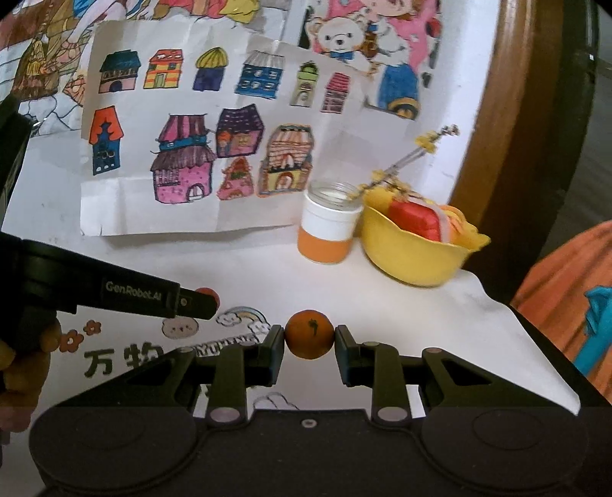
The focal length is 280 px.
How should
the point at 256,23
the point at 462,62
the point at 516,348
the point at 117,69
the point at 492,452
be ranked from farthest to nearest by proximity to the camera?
the point at 462,62 > the point at 516,348 > the point at 256,23 > the point at 117,69 > the point at 492,452

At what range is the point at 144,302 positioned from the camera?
0.109 meters

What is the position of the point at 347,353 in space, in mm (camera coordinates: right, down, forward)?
(15, 34, 105)

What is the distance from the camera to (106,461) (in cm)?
3.3

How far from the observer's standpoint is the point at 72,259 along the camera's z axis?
0.077 metres

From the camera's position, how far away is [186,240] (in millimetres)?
362

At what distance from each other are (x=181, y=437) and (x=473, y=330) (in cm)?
40.8

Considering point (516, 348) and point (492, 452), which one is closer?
point (492, 452)

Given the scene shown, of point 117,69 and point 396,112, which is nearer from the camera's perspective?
point 117,69

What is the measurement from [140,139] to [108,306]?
0.254 meters

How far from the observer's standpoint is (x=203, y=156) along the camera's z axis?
30.4cm

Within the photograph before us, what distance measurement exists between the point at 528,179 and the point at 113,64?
0.755 meters

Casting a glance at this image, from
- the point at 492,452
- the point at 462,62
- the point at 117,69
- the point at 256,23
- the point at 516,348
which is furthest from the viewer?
the point at 462,62

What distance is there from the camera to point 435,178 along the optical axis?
1.696 ft

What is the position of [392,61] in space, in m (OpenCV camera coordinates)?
(0.129, -0.310, 0.344)

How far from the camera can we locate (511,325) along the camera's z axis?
375mm

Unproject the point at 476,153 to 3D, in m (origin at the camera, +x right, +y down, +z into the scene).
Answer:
(0.303, -0.199, 0.427)

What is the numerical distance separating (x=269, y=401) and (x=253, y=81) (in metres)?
0.334

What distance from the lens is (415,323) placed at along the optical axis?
34.7 cm

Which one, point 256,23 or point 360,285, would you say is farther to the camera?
point 360,285

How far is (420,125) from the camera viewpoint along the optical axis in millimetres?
445

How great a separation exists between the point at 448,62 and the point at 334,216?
38.3 cm

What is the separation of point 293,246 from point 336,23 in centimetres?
34.0
